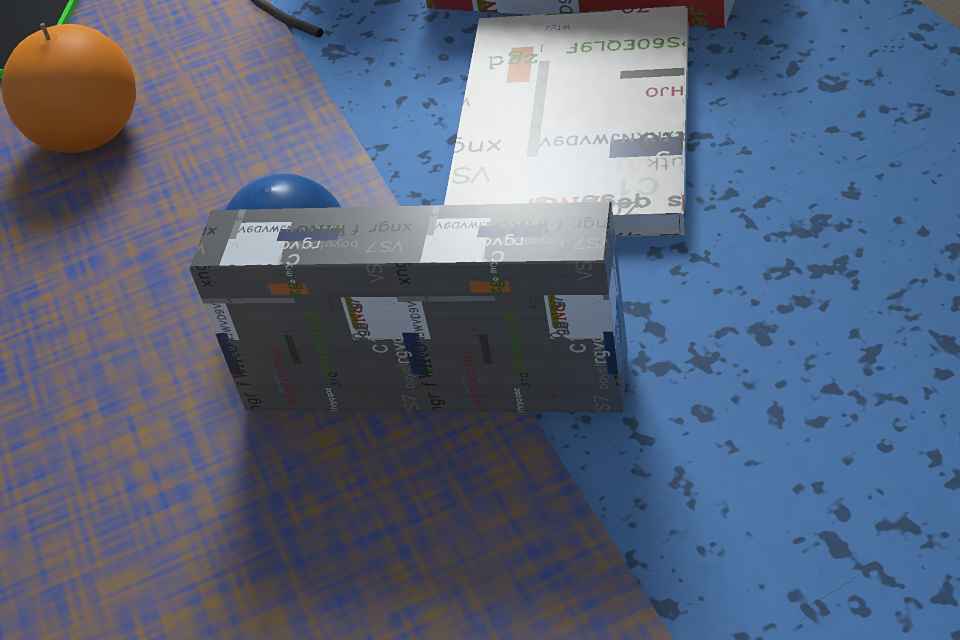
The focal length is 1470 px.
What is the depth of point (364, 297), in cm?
64.1
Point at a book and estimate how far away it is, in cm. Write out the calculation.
Location: (579, 115)
Edges: (461, 117), (686, 122)
Apparent size = √((686 - 461)² + (122 - 117)²) = 225 px
True size ≈ 12.6 cm
Distance = focal length × true size / apparent size = 1470 × 12.6 / 225 = 82.3 cm
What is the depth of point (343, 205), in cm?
80.8
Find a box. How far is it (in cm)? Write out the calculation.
Location: (418, 307)
Edges: (204, 307), (622, 307)
Apparent size = 622 - 204 = 418 px
True size ≈ 18.7 cm
Distance = focal length × true size / apparent size = 1470 × 18.7 / 418 = 65.8 cm
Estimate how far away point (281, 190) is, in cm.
71.9
